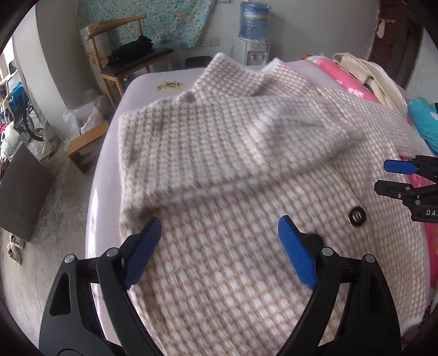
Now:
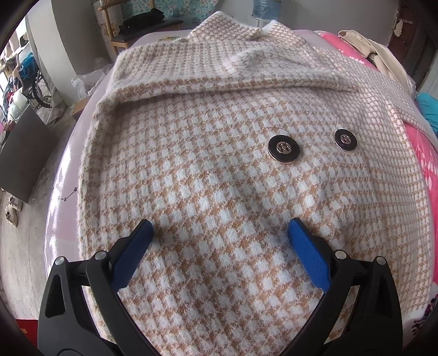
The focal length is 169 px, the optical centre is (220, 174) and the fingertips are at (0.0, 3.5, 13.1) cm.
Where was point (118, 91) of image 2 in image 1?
[144, 197]
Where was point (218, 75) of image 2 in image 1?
[246, 168]
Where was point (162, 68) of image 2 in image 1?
[178, 147]
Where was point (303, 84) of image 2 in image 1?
[322, 160]
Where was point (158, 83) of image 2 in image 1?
[188, 186]
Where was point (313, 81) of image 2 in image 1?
[330, 153]
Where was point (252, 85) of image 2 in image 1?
[280, 177]
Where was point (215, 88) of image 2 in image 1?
[247, 187]
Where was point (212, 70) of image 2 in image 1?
[235, 152]
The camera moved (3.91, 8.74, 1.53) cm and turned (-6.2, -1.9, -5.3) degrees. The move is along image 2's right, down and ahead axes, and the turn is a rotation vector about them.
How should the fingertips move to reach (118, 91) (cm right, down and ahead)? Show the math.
Match in image 1: (144, 197)
Lens distortion: too large to triangulate
Depth ≈ 14.1 cm
Right of the camera ≈ -11.0 cm
Down from the camera ≈ -9.0 cm
From the fingertips = (right, down, depth) - fingertips = (-11.0, -9.0, 14.1) - (0.0, 3.5, 13.1) = (-11.0, -12.5, 1.0) cm
Would the fingertips close on that exact spot? no
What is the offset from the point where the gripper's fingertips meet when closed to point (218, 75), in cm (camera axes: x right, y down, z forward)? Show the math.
Match in image 1: (246, 168)
Lens distortion: too large to triangulate
Depth ≈ 16.4 cm
Right of the camera ≈ -0.3 cm
Down from the camera ≈ -11.0 cm
From the fingertips = (right, down, depth) - fingertips = (-0.3, -11.0, 16.4) - (0.0, 3.5, 13.1) = (-0.3, -14.5, 3.3) cm
Would the fingertips close on that exact spot? no
